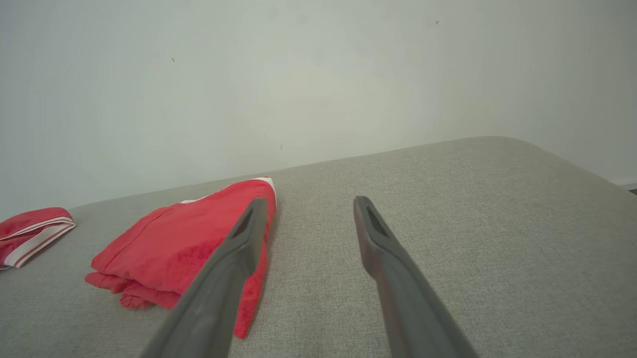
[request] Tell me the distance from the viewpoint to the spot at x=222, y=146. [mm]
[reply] 639 mm
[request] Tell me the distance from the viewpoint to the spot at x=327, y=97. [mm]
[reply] 575 mm
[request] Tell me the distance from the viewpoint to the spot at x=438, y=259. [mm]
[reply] 223 mm
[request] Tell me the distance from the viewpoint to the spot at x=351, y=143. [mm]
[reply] 625 mm
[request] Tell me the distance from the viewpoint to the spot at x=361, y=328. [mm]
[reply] 185 mm
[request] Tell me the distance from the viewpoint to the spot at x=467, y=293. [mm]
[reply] 193 mm
